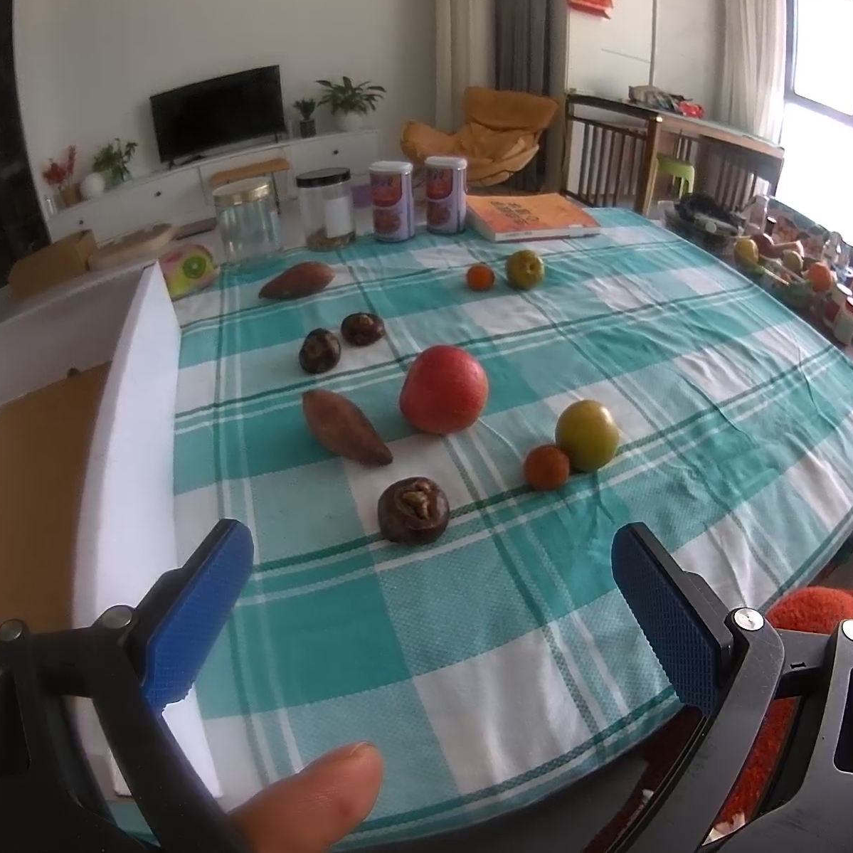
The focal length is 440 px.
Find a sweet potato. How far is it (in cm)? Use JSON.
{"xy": [343, 426], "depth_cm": 31.2}
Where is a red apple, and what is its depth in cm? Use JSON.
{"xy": [444, 389], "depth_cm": 30.9}
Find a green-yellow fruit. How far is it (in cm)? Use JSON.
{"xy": [586, 435], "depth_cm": 29.5}
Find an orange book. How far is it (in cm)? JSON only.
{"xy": [531, 215], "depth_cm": 66.9}
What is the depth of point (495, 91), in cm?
208.4
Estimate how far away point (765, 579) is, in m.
0.227
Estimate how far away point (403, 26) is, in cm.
215.6
